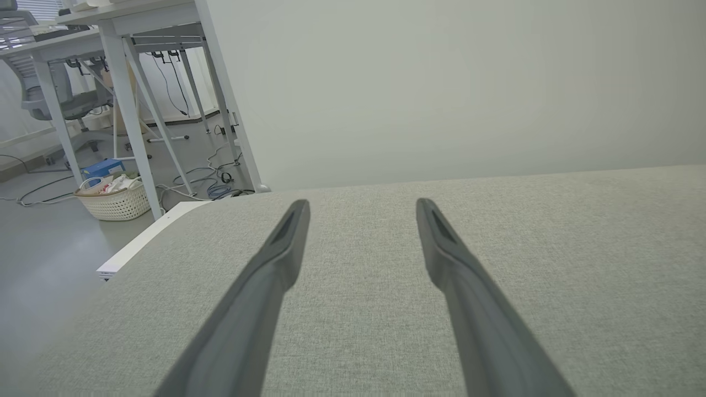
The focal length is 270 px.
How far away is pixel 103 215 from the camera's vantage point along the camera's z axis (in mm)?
1221

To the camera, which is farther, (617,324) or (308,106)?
(308,106)

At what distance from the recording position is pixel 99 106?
210.8 centimetres

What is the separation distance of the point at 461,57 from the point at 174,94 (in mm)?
2628

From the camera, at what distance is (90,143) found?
229.4 cm

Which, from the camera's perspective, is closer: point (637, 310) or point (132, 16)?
point (637, 310)

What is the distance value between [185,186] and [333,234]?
1296 mm

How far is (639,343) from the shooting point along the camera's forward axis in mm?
189

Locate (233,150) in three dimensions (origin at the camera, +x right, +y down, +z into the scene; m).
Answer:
(-0.834, -0.269, 1.874)

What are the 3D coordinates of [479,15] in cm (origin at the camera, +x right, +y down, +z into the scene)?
(24.8, -34.0, 51.4)

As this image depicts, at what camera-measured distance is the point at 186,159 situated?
1913 mm

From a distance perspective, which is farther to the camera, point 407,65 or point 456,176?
point 456,176

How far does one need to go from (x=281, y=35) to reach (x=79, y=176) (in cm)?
166.1

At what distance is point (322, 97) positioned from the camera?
64.2 centimetres

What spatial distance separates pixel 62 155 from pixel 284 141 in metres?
3.035

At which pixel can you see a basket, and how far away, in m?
(116, 199), 1.167 m

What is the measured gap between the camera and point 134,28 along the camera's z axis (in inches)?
31.87

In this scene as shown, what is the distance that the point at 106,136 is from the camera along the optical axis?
7.584 ft
